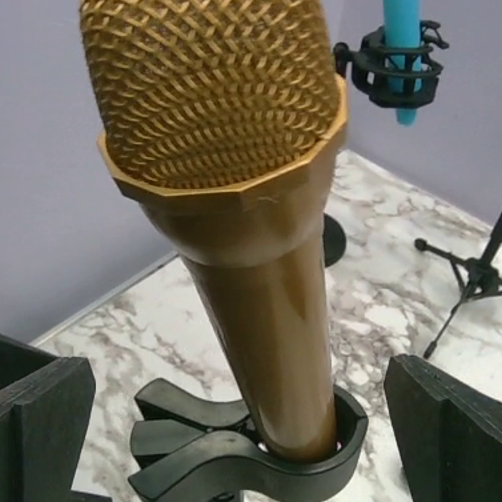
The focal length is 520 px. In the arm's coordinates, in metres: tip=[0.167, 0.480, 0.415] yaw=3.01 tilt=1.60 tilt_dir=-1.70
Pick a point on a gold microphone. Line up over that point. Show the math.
Gold microphone: pixel (219, 88)
Where the gripper would land: (237, 370)
Error right in the picture ≈ -0.002 m
Error up in the picture ≈ -0.005 m (as if seen from straight overhead; perspective puts the point's pixel above the landing spot)
Picture right, in the arm's axes = (cos(yaw), sin(yaw)) = (cos(3.01), sin(3.01)) = (-0.991, 0.131)
Picture up, in the arm's axes = (-sin(yaw), cos(yaw)) = (-0.131, -0.991)
Move = error right × picture right + error up × picture up = -0.002 × (-0.991, 0.131) + (-0.005) × (-0.131, -0.991) = (0.003, 0.005) m
Goal = tip + move = (0.167, 0.480) + (0.003, 0.005) = (0.170, 0.485) m
Length of the move = √(0.003² + 0.005²) = 0.006 m
Lined up before the move (within 0.02 m)? 0.006 < 0.02, so yes
